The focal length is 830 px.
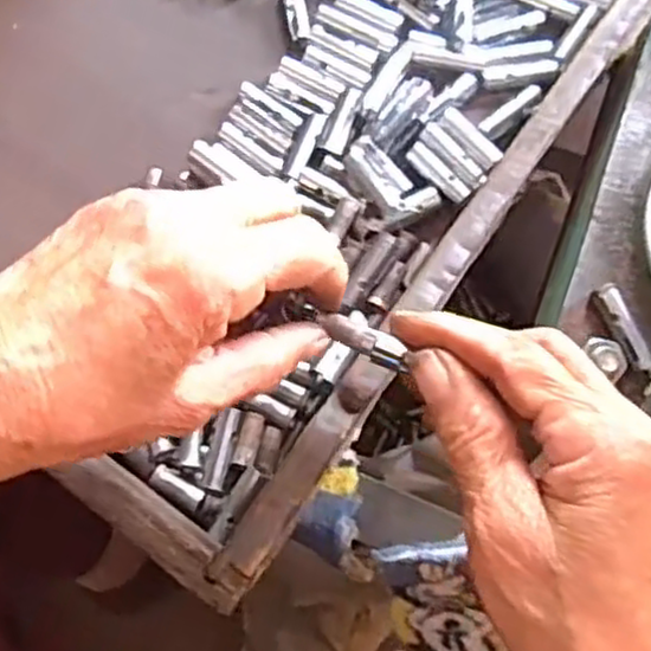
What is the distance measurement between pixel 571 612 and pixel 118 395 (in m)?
0.14

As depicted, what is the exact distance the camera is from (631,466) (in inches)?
9.65

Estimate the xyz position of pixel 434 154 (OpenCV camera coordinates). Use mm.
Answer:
(53, -86, 416)

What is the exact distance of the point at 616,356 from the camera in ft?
1.20

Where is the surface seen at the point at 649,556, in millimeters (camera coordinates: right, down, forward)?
(89, 63, 246)

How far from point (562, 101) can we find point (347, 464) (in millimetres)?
200

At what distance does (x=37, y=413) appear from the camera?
0.23 m

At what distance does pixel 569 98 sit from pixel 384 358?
17.8cm

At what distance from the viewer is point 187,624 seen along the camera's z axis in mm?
750

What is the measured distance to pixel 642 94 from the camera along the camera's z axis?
413 mm

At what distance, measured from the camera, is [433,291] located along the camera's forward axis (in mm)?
357

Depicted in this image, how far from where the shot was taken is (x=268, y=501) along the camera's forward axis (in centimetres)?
32.0

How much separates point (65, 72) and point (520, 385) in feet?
1.02

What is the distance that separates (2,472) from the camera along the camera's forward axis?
238 millimetres

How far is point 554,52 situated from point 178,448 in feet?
0.90

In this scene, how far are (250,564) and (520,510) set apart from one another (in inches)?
4.28

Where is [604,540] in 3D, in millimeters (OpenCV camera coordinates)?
(76, 58, 242)

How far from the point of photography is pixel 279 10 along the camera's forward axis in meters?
0.44
